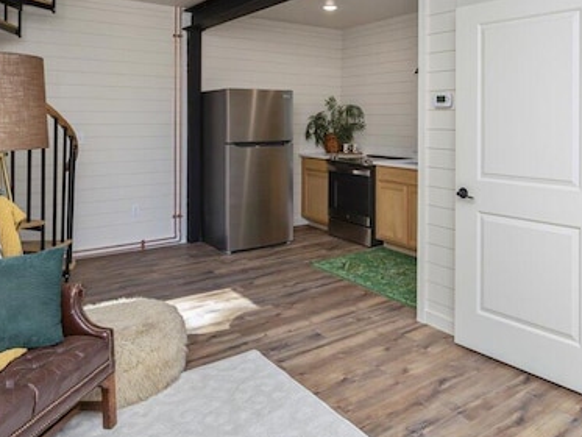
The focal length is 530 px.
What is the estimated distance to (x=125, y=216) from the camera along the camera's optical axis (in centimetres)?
581

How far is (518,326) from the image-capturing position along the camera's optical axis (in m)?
2.77

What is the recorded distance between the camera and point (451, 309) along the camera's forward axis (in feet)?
10.9

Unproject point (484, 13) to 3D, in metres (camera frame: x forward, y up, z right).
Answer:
(2.73, 1.11, 1.04)

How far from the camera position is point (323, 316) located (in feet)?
12.3

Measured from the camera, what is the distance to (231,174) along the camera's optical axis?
5.57 m

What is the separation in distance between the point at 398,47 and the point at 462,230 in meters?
3.56

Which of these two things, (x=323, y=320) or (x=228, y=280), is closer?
(x=323, y=320)

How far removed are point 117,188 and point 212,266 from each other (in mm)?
1406

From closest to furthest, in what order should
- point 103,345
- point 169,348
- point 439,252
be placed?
point 103,345
point 169,348
point 439,252

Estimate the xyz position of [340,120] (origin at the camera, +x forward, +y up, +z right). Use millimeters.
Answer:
(6680, 1237, 641)

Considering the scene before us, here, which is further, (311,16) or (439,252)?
(311,16)

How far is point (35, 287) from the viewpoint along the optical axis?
7.49ft

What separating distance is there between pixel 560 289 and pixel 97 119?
4607 millimetres

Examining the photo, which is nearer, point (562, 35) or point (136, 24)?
point (562, 35)

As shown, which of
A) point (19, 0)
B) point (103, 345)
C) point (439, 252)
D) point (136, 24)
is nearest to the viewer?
point (103, 345)

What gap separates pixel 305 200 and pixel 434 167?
352 cm

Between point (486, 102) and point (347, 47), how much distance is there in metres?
4.36

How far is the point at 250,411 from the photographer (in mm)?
2547

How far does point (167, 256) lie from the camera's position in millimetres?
5565

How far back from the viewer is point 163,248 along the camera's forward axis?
5.93 metres

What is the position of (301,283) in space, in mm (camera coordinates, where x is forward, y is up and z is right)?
(4504, -535, 104)

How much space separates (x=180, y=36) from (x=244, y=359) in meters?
3.98
